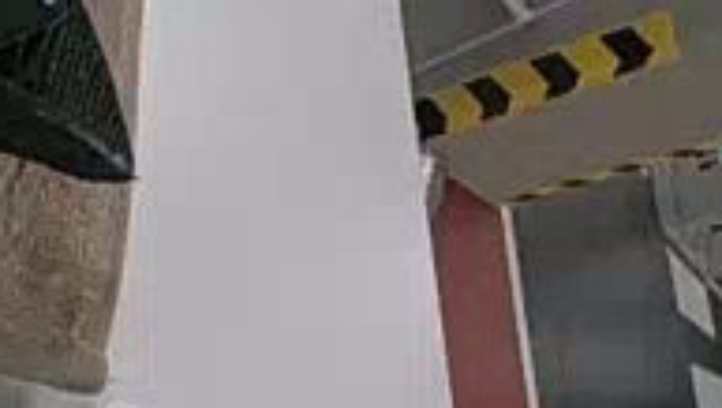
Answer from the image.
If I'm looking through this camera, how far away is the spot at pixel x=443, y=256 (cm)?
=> Maybe 244.3 cm.
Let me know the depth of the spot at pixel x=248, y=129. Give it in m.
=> About 0.315 m from the camera.
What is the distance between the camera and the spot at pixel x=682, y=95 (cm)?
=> 223.3 cm or so.
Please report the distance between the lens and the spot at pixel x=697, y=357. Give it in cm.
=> The spot at pixel x=697, y=357 sits about 642.6 cm away.
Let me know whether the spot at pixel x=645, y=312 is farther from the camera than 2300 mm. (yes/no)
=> Yes
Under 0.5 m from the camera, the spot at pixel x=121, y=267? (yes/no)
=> Yes
